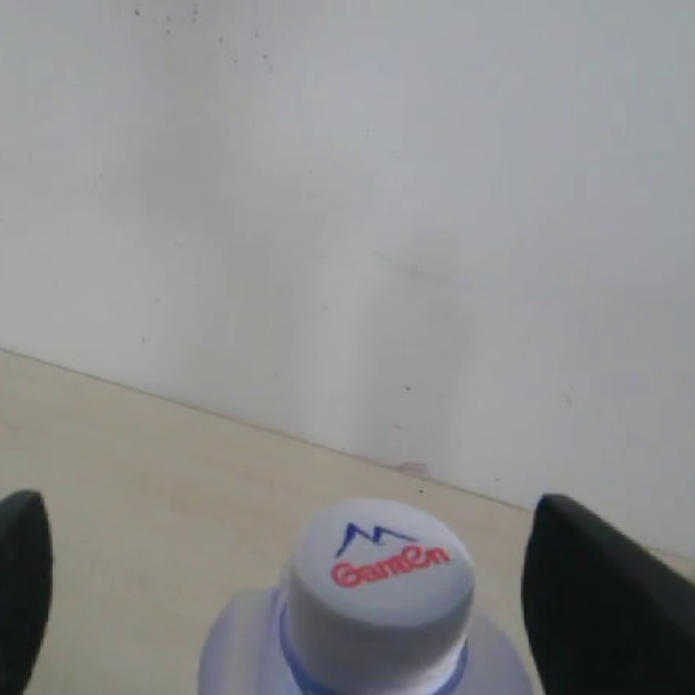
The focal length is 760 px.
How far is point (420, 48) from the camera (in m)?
0.42
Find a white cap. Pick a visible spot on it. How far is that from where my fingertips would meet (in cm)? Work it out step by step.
Where the fingertips would meet: pixel (296, 545), depth ~ 12.0 cm
White cap: pixel (380, 574), depth ~ 13.2 cm
Ahead = object depth - fingertip depth = 13.2 - 12.0 = 1.2 cm
Right of the fingertips ~ 1.4 cm
Down from the fingertips ~ 0.8 cm
Distance = sqrt(ahead**2 + right**2 + down**2) = sqrt(1.2**2 + 1.4**2 + 0.8**2) = 2.0 cm
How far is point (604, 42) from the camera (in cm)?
38.7
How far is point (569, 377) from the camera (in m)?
0.47
